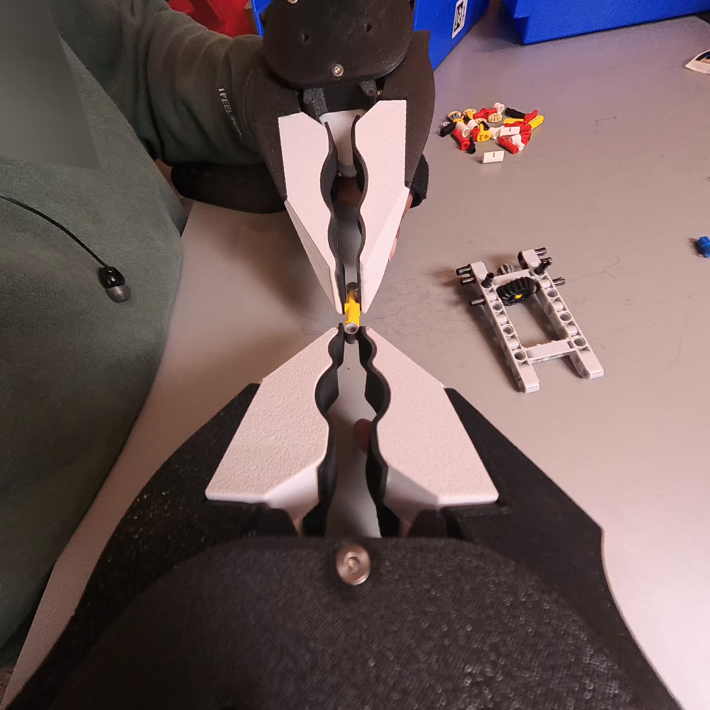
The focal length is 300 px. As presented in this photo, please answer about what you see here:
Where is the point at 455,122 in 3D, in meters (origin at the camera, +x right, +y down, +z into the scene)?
(0.099, -0.229, 0.293)

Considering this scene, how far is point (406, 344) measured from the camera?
0.189 meters

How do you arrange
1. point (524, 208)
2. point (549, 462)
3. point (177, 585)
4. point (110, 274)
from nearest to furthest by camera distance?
point (177, 585) < point (549, 462) < point (110, 274) < point (524, 208)

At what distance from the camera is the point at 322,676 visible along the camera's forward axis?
0.127ft

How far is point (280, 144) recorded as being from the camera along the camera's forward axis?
5.95 inches

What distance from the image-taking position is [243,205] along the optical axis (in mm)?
285

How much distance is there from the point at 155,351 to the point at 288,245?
0.132m

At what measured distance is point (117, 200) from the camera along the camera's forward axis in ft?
0.710

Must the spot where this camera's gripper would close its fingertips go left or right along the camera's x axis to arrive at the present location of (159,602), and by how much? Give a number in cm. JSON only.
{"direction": "left", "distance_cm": 3.0}

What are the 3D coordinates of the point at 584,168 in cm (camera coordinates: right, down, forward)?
(18.5, -15.0, 24.0)

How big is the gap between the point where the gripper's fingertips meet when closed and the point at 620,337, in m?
0.150

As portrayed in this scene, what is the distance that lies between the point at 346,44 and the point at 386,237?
9.2 cm

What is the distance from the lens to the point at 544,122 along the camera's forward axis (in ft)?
0.919

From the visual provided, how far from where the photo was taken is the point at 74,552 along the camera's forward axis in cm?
15.9

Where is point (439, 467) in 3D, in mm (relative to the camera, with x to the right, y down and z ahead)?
(20, 26, 69)

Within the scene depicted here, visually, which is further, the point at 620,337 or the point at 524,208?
the point at 524,208

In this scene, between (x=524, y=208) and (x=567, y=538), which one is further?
(x=524, y=208)

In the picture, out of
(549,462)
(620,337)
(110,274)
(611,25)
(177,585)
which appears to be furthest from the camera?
(611,25)

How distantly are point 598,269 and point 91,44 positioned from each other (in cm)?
43.1

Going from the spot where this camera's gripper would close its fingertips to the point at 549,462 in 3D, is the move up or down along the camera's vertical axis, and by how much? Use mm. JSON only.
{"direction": "down", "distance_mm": 66}

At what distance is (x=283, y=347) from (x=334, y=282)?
0.071 metres

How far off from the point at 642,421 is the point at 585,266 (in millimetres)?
104

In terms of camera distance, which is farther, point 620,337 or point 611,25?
point 611,25

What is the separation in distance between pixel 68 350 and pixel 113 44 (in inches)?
11.25

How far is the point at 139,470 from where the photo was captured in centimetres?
17.6

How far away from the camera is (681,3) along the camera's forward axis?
1.058 feet

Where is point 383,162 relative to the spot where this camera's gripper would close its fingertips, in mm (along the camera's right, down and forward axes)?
(14, -80, -6)
